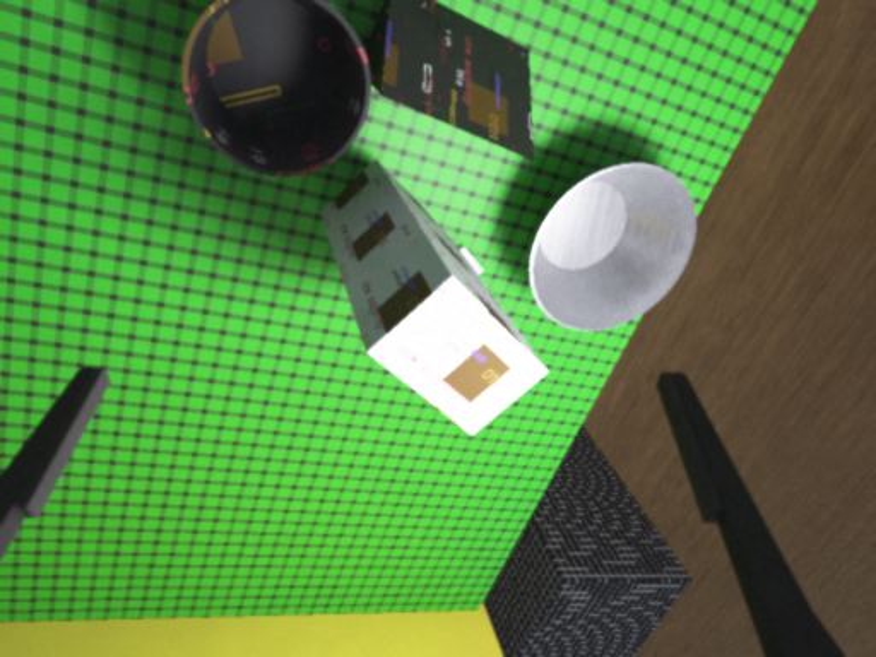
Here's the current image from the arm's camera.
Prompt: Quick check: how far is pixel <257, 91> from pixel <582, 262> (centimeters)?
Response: ~31 cm

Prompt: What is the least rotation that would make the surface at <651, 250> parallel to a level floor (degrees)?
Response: ~58 degrees

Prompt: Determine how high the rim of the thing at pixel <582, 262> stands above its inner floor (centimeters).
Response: ~6 cm

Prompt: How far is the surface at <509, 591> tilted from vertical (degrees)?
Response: ~0 degrees

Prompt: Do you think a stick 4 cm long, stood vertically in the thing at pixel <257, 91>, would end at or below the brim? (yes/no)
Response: yes

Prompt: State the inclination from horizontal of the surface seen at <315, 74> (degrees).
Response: ~0 degrees

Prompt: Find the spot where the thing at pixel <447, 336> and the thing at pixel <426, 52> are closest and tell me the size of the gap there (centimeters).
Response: ~5 cm

